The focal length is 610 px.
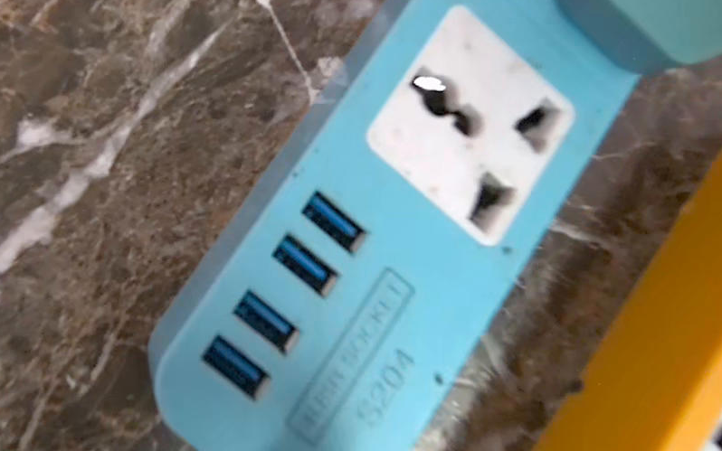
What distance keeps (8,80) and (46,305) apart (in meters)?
0.048

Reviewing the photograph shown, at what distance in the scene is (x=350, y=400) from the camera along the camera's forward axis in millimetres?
118

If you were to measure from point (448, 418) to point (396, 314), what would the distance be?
0.050m

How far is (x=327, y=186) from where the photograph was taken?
0.381 feet

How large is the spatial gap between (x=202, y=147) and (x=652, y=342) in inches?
4.57

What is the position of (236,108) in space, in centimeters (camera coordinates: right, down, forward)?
(-3.0, -2.6, 14.0)

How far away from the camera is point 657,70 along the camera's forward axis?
5.13 inches

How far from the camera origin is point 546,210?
13.2cm

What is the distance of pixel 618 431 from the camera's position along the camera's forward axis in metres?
0.153

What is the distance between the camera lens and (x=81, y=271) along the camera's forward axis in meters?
0.128

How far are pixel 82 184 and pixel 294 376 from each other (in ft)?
0.204

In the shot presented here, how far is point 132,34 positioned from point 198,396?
7.7 centimetres

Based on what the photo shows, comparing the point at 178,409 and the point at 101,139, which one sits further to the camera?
the point at 101,139

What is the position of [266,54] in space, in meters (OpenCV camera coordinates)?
(-0.023, -0.039, 0.142)

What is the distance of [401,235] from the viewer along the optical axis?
0.398ft

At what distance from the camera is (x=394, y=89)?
0.396ft

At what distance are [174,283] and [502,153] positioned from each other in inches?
2.98

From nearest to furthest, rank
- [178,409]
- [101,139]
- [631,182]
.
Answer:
[178,409], [101,139], [631,182]

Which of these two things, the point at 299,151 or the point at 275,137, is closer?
the point at 299,151

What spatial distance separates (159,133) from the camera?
0.439 feet

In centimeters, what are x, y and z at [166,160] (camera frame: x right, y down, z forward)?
(-4.6, -1.4, 13.4)

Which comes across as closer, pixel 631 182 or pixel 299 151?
pixel 299 151

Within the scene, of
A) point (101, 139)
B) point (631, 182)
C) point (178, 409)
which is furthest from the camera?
point (631, 182)
